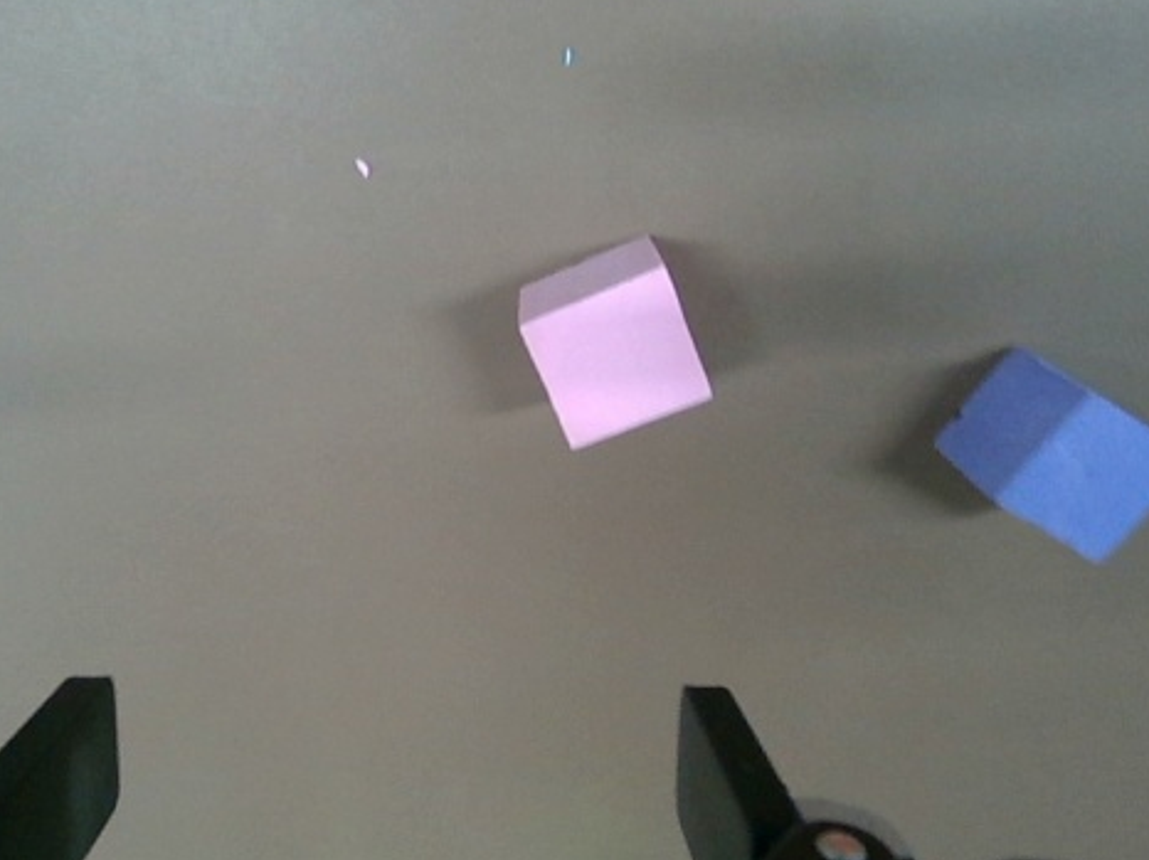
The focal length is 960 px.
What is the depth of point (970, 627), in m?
0.491
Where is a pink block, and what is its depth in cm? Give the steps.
Location: (607, 336)
Edges: (538, 370), (681, 316)
Size in pixels = √((681 - 538)² + (370 - 316)²) = 153 px
Physical size ≈ 6.1 cm
Distance = focal length × physical size / size in pixels = 960 × 6.1 / 153 = 38.3 cm
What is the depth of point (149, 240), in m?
0.443
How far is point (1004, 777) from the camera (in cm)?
52.2
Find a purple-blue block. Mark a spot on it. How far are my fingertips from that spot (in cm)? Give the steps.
Where the fingertips would meet: at (399, 734), depth ≈ 16.4 cm
Purple-blue block: at (1039, 442), depth ≈ 39.6 cm
Forward = object depth - fingertip depth = 39.6 - 16.4 = 23.2 cm
Right of the fingertips ≈ 25.3 cm
Down from the fingertips ≈ -3.3 cm
Distance = √(forward² + right² + down²) = √(23.2² + 25.3² + (-3.3)²) = 34.5 cm
